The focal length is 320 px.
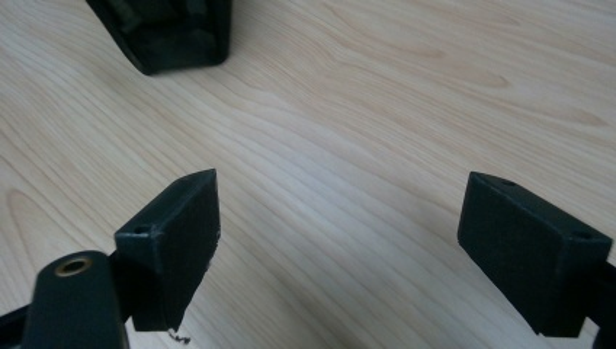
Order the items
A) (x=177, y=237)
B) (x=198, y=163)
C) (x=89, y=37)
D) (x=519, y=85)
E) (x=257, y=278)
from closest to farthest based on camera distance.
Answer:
(x=177, y=237)
(x=257, y=278)
(x=198, y=163)
(x=519, y=85)
(x=89, y=37)

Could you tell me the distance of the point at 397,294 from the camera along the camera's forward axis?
0.12 metres

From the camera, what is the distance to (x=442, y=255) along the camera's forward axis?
13.1 centimetres

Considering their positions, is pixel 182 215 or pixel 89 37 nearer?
pixel 182 215

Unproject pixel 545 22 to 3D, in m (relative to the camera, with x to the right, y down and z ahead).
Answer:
(0.163, -0.104, 0.215)

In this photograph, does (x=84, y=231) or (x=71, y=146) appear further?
(x=71, y=146)

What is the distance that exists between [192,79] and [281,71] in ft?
0.18

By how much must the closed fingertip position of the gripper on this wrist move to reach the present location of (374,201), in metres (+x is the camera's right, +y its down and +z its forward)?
(0.022, 0.006, 0.033)

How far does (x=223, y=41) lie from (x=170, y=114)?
2.18 inches

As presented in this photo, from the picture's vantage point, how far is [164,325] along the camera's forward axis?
67mm

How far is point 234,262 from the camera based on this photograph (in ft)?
0.44

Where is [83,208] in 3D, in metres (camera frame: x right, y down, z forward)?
(-0.107, 0.016, 0.150)

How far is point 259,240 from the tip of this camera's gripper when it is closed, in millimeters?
45

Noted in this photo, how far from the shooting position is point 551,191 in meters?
0.14

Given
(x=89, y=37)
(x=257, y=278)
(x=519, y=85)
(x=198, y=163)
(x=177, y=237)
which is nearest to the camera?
(x=177, y=237)

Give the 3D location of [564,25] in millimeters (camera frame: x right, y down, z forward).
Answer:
(174, -101, 212)

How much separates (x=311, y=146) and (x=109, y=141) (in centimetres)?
11.1

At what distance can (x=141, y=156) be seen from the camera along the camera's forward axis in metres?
0.17

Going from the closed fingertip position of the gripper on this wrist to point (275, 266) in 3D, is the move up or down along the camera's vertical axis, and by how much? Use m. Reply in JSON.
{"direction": "down", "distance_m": 0.032}

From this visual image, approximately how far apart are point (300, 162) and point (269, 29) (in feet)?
0.38

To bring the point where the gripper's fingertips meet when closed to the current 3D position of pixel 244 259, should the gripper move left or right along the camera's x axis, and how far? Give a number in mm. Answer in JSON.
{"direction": "left", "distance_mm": 35}

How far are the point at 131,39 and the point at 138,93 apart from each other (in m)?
0.03

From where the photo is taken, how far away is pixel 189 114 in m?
0.18

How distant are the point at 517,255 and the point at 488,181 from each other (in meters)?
0.02

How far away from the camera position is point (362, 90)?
0.18 m

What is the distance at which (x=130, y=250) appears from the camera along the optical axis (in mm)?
63
